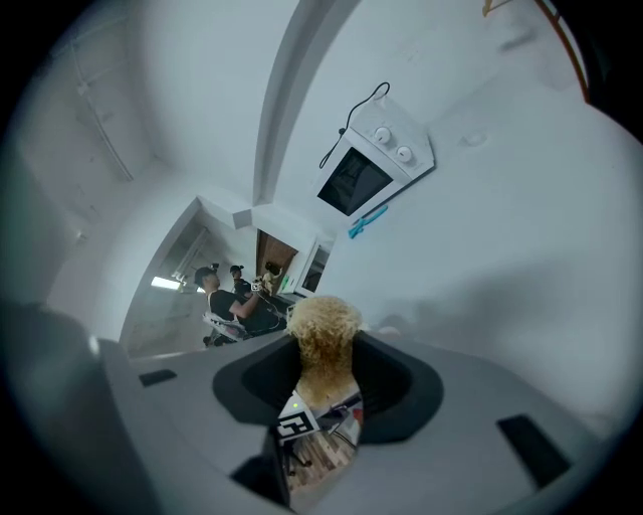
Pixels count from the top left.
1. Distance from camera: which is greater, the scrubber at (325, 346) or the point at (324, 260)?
The point at (324, 260) is further.
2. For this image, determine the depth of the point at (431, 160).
It's 32.2 centimetres away.
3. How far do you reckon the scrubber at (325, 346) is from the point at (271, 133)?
~121.4 centimetres
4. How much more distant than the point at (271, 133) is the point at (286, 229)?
74.2 centimetres, approximately.
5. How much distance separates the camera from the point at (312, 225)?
165.7 centimetres, roughly.
